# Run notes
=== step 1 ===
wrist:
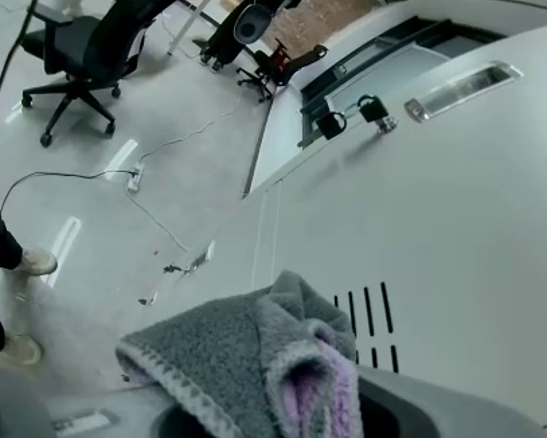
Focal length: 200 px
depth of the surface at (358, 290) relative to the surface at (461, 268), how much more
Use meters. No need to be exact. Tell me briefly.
Roughly 0.04 meters farther from the camera.
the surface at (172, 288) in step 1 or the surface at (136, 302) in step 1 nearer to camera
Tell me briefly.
Looks like the surface at (172, 288) in step 1.
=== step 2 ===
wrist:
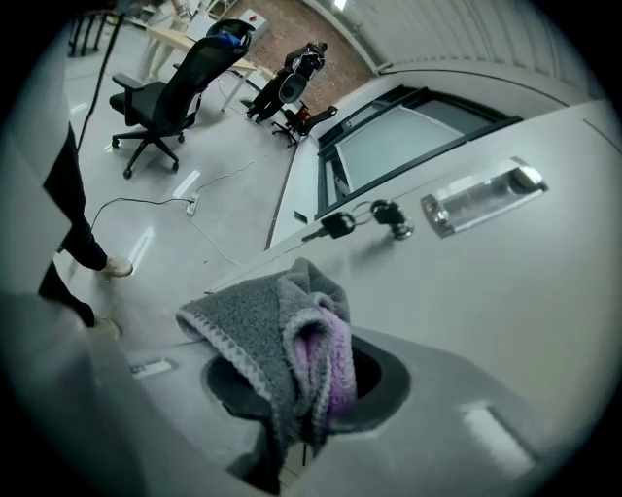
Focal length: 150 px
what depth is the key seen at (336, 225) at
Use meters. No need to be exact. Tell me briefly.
About 0.12 meters.
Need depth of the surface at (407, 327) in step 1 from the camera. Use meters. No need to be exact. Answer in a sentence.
The camera is 0.07 meters from the surface at (407, 327) in step 1.
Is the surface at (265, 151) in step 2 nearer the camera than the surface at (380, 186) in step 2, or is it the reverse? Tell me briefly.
The surface at (380, 186) in step 2, it seems.
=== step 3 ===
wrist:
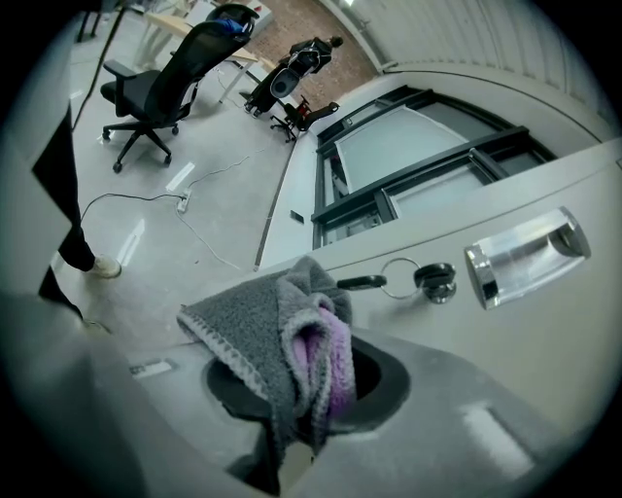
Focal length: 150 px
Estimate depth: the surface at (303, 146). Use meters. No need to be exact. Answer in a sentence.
Its depth is about 2.16 meters.
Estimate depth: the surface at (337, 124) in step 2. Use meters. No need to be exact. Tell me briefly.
2.61 meters.
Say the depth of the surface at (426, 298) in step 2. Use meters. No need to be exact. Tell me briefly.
0.07 meters from the camera.
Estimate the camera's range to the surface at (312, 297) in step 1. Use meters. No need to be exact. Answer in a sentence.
I'd say 0.10 meters.
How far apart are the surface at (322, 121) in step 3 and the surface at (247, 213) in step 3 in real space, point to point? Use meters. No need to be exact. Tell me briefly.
Approximately 2.84 meters.
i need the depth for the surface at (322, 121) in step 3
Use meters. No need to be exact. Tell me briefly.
Roughly 2.54 meters from the viewpoint.
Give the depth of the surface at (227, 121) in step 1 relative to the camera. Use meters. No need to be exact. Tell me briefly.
Roughly 2.05 meters.
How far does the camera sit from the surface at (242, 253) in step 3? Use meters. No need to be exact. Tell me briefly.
Close to 1.11 meters.
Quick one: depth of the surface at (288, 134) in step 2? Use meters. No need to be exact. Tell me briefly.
2.57 meters, roughly.
